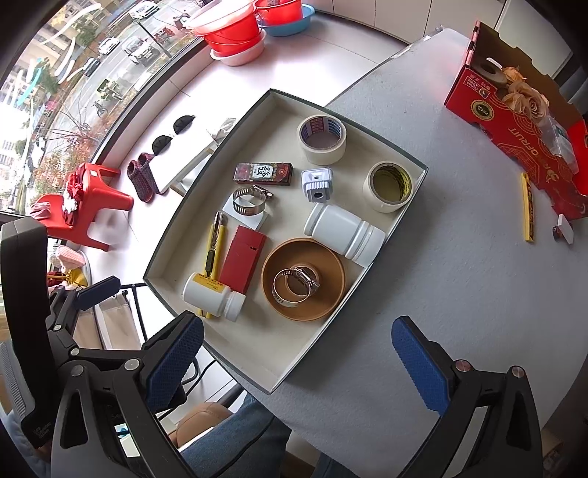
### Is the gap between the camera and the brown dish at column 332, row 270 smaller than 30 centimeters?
yes

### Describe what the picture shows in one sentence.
A shallow tray on a grey table holds white bottles, rolls of tape, metal hose clamps, a brown dish and other small items, with black gripper parts in the foreground and a window to the side.

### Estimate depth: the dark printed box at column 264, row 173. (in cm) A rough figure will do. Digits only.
24

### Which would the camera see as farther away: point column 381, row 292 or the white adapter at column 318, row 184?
point column 381, row 292

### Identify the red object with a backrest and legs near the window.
It is a small red plastic chair.

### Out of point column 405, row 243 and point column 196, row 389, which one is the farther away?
point column 196, row 389

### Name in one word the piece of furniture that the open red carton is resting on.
Table

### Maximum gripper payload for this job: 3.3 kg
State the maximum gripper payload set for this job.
The maximum gripper payload is 3.3 kg.

